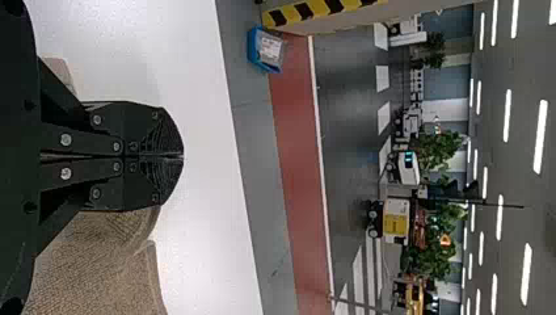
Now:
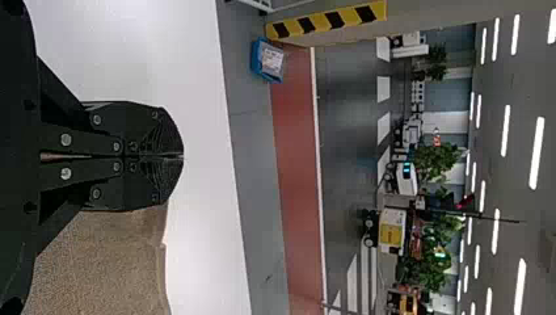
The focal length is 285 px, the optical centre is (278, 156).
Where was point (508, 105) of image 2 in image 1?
[509, 90]
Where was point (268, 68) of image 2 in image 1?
[266, 58]
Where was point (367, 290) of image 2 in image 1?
[373, 281]
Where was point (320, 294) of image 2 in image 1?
[327, 287]
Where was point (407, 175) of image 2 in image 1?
[409, 164]
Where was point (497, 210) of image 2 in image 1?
[501, 196]
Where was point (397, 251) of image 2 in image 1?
[402, 241]
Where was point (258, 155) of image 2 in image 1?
[260, 148]
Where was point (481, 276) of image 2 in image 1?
[486, 263]
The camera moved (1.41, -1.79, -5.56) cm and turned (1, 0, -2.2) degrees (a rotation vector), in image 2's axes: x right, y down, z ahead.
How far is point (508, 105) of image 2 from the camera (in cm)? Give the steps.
In image 1: (509, 90)
Lens distortion: small
With the camera's turn undone = (509, 90) rotated by (-1, 0, 2.2) degrees = (510, 104)
Shift in x = 510 - 508 = 2 px, too small to triangulate
Depth ~ 680.3 cm
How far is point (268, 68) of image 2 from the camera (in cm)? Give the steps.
In image 1: (266, 58)
Lens distortion: small
With the camera's turn undone = (266, 58) rotated by (-1, 0, 2.2) degrees = (270, 63)
Shift in y = 63 - 68 = -5 px, too small to triangulate
Depth ~ 187.3 cm
